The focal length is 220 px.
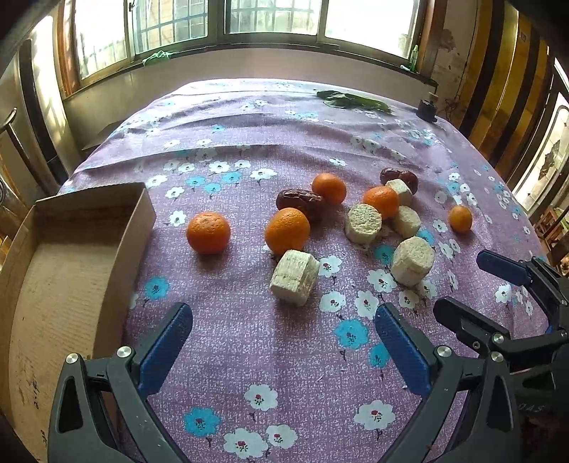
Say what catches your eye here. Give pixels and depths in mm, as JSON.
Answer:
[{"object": "cardboard box", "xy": [135, 228], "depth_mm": 141}]

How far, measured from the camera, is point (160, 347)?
7.3 cm

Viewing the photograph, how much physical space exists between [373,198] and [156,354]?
0.197 m

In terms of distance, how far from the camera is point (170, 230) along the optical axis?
0.594 ft

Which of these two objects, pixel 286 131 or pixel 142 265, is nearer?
pixel 142 265

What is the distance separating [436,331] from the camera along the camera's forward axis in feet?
0.447

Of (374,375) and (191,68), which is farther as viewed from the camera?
(191,68)

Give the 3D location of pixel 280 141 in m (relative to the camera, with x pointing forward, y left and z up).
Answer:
(0.286, 0.005, 0.139)

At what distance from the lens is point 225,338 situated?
130mm

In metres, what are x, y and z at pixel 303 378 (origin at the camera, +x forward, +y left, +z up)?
(0.118, -0.012, -0.087)

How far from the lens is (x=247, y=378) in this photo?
0.116m

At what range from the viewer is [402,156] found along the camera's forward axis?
0.918 ft

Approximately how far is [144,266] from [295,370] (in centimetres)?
14.2

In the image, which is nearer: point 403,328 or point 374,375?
point 403,328

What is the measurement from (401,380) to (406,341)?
0.075 m

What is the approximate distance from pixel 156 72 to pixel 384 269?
1557 mm

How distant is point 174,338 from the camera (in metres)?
0.086

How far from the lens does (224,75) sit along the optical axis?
97.5cm
